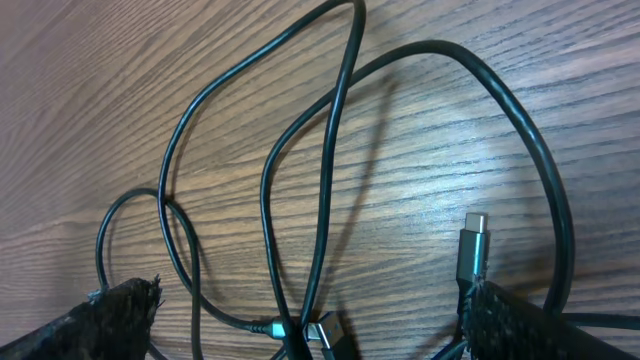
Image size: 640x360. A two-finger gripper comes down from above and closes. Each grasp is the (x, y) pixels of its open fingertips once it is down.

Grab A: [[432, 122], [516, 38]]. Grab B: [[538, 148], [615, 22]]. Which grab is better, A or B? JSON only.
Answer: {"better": "A", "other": "finger_hits_object"}

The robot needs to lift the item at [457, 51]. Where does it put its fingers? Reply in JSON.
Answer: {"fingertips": [[449, 116], [498, 51]]}

